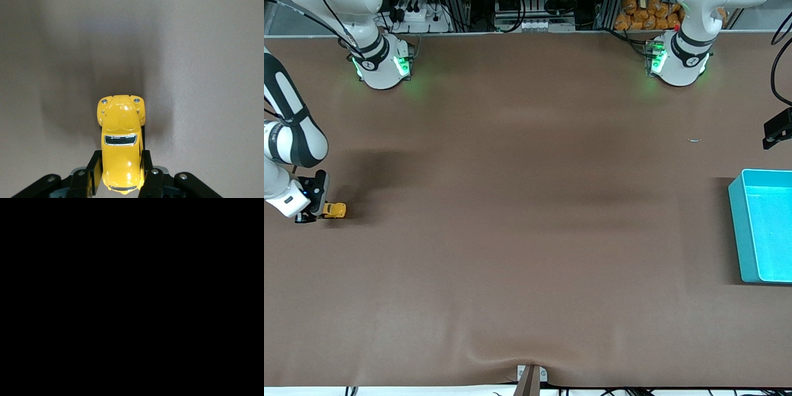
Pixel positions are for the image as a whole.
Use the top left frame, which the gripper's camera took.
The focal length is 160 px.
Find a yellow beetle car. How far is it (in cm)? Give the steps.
Position in the image: (120, 144)
Endpoints: (101, 145), (143, 143)
Size in pixels = √((143 - 101)² + (145 - 143)²) = 42 px
True size ≈ 3.8 cm
Distance = focal length × true size / size in pixels = 160 × 3.8 / 42 = 14.5 cm
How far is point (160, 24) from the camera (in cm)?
15.3
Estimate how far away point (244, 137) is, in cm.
16.7
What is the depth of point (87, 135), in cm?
17.3
